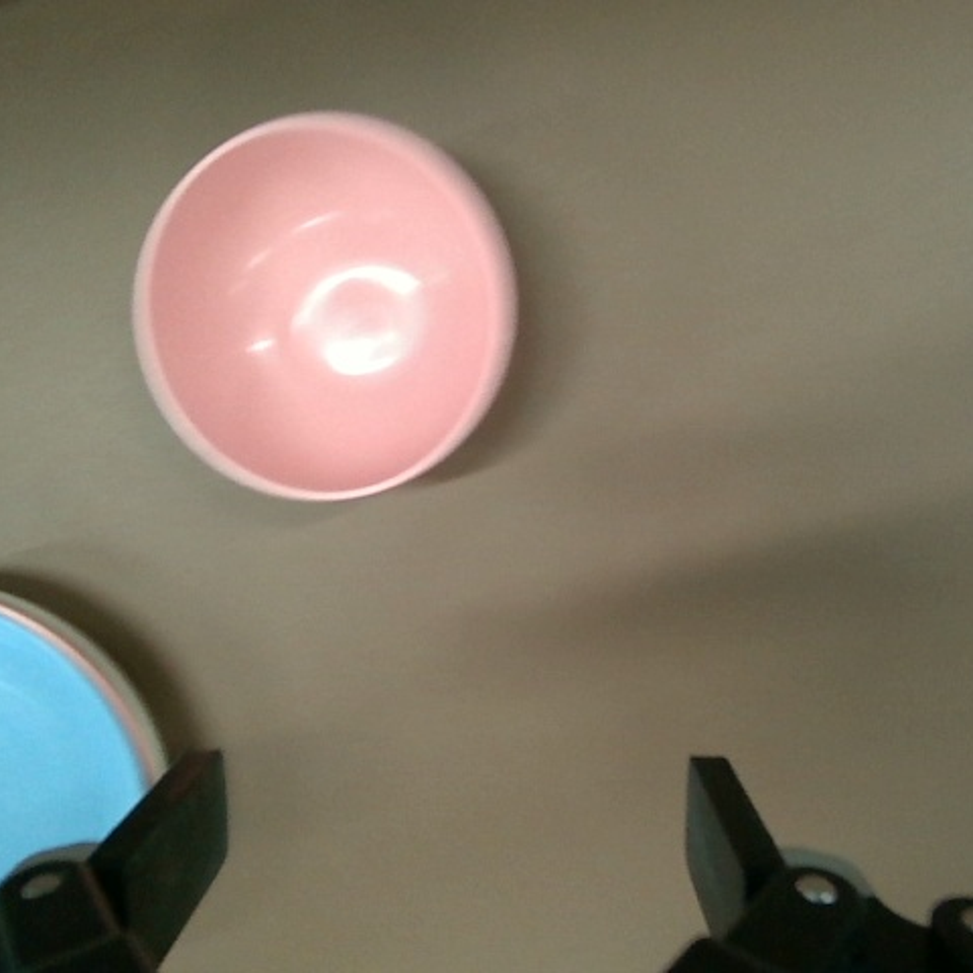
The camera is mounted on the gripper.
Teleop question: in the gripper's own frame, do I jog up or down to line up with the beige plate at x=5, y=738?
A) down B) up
A
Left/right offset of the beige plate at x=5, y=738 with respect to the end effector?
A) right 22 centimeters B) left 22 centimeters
B
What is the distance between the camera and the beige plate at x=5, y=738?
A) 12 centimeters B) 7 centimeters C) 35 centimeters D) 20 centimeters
C
